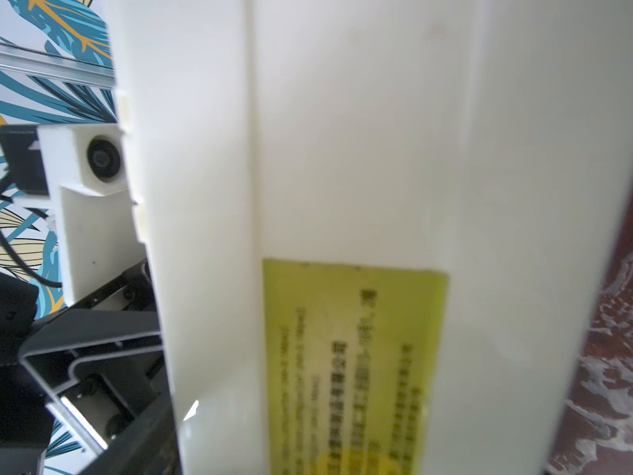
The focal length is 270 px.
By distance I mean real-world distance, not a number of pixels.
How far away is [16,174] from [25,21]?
60.3cm

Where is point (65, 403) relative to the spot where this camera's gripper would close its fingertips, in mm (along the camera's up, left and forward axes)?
(-12, 98, 9)

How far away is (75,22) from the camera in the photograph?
485mm

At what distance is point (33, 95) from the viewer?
1.691 ft

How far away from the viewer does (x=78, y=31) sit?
0.494 m

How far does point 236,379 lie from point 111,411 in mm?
87

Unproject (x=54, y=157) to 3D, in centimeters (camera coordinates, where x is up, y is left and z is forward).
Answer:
(3.4, 12.2, 12.0)

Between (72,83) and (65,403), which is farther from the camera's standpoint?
(72,83)

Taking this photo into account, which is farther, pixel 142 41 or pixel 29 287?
pixel 29 287

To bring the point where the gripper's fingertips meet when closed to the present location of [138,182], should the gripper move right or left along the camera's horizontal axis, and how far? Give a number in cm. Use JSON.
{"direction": "left", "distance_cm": 3.5}

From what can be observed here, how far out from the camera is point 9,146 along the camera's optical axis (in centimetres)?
12.0

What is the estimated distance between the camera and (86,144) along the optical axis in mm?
124

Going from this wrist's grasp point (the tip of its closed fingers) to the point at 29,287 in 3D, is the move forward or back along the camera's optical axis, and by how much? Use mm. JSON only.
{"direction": "forward", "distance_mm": 62}

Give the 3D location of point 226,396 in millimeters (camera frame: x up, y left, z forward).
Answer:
(-35, 22, 64)

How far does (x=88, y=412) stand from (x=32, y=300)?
99mm

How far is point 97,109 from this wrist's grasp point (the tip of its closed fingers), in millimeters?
752

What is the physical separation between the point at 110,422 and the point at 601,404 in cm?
25.7

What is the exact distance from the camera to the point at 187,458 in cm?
6.5

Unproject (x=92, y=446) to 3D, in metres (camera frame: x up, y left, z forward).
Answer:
(-0.074, 0.085, 0.100)

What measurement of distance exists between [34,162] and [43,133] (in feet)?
0.047

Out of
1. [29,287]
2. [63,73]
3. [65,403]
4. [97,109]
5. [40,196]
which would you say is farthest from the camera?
[97,109]

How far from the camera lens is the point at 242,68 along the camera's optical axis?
0.047m

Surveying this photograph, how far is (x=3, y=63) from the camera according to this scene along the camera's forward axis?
0.469 meters

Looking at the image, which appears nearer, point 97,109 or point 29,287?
point 29,287

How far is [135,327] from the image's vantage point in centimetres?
10.1

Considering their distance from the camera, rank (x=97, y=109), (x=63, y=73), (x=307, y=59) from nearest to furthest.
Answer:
(x=307, y=59) < (x=63, y=73) < (x=97, y=109)

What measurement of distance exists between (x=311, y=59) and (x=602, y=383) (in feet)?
0.755
